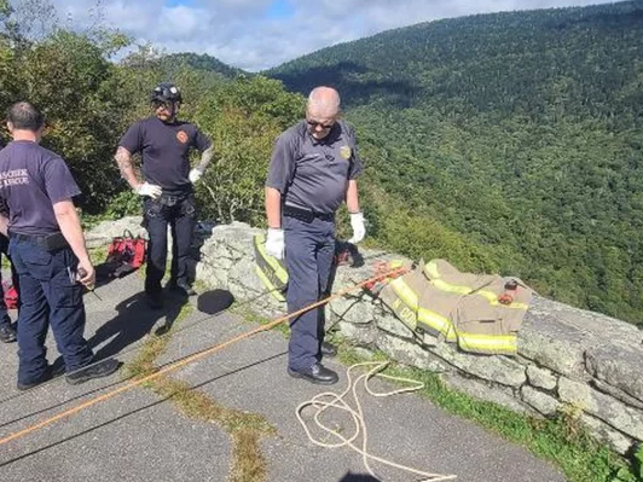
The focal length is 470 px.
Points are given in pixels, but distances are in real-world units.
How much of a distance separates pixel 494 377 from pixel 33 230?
3410mm

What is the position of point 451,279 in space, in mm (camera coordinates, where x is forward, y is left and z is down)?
(3899, -1045, 312)

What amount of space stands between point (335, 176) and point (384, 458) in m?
1.96

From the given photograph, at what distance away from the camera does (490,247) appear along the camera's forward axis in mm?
51819

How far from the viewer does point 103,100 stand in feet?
60.6

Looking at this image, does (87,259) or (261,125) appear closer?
(87,259)

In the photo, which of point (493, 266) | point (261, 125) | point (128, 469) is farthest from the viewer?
point (493, 266)

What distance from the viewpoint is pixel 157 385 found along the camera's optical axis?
3.62 metres

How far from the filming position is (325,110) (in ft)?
10.5

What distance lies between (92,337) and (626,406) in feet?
14.1

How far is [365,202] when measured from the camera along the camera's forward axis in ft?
141

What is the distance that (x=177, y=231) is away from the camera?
189 inches

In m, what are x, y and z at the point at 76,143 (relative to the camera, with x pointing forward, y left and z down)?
(11.04, 6.09, -2.44)

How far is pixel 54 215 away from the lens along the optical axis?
9.99 feet

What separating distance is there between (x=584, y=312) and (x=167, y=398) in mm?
3242

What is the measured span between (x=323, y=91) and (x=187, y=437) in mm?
2576

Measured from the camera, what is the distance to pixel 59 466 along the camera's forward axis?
2.79m

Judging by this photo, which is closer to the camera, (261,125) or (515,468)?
(515,468)

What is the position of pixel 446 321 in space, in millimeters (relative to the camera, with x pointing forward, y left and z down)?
(3629, -936, 611)

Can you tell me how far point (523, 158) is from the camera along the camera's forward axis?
81.6m

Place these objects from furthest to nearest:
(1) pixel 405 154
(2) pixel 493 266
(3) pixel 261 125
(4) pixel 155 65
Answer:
(1) pixel 405 154
(2) pixel 493 266
(4) pixel 155 65
(3) pixel 261 125

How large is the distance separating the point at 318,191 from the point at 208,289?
2.54 metres

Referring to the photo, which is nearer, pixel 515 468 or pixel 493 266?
pixel 515 468
